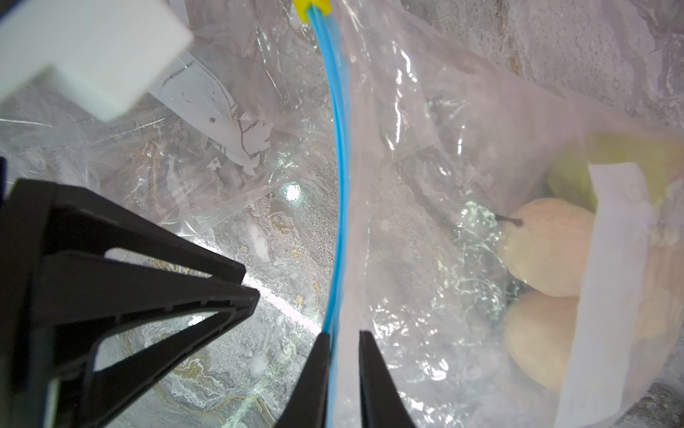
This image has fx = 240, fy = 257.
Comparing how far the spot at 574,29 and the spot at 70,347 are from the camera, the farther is the spot at 574,29.
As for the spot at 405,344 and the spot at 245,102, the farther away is the spot at 405,344.
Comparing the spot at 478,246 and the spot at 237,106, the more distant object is the spot at 478,246.
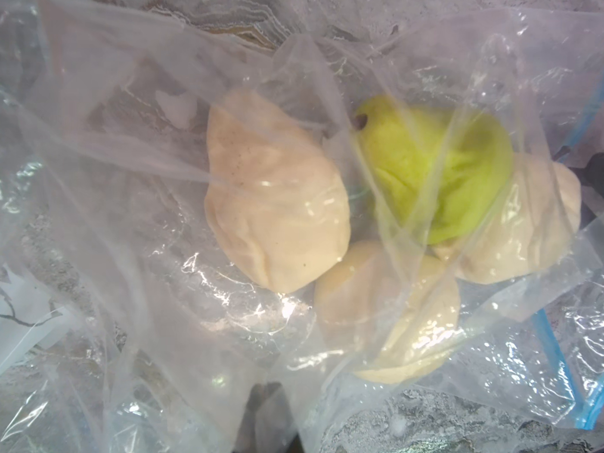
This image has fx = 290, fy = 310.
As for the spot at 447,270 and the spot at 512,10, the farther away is the spot at 512,10.
